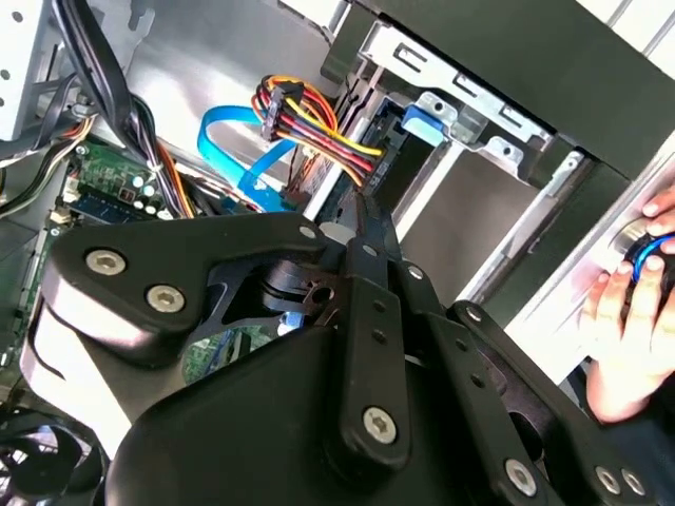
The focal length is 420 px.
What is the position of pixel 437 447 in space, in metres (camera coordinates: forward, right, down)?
(0.077, 0.019, 0.036)

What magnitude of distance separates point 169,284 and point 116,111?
16.2 centimetres

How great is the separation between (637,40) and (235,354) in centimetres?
38.2

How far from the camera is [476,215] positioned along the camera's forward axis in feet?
0.816

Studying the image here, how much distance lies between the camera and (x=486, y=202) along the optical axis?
0.242 metres

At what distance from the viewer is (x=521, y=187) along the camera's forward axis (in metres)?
0.212

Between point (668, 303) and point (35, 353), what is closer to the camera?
point (35, 353)

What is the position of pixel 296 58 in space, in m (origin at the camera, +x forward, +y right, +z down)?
(0.295, -0.028, -0.135)

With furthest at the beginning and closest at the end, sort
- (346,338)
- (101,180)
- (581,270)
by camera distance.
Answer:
(581,270), (101,180), (346,338)

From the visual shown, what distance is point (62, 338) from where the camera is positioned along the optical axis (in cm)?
7.3

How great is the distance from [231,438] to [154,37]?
0.989 feet

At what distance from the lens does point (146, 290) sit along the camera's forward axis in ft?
0.239

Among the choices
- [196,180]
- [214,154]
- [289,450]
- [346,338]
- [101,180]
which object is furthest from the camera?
[101,180]

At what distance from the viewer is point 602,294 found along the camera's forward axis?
1.227 ft

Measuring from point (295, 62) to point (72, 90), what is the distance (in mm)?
143

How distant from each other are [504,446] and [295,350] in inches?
1.63

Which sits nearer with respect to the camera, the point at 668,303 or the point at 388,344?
the point at 388,344

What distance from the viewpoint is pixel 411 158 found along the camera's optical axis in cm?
17.7

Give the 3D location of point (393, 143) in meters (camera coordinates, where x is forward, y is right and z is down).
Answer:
(0.174, 0.024, -0.044)

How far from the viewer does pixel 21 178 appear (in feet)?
1.003

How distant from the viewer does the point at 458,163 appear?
0.989 ft

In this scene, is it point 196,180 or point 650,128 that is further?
point 196,180

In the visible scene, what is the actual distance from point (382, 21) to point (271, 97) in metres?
0.051
